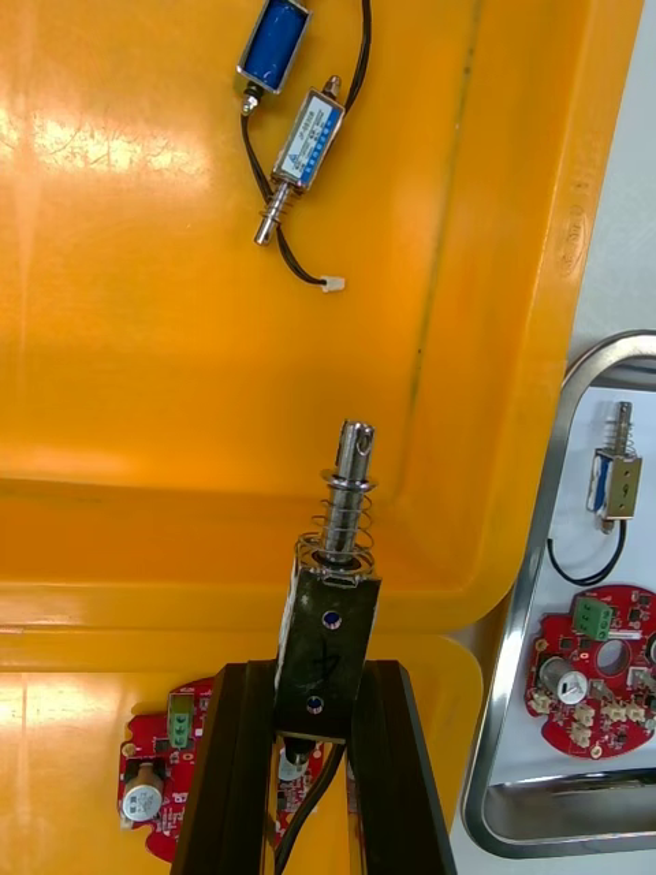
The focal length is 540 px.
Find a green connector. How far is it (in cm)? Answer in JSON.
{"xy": [591, 618], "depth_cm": 25.3}
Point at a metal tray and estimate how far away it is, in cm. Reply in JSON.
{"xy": [593, 812], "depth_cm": 27.5}
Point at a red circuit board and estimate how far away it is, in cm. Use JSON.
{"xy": [618, 708], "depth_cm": 26.4}
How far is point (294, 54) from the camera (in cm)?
17.4
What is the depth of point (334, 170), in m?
0.199
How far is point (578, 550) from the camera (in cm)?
25.7
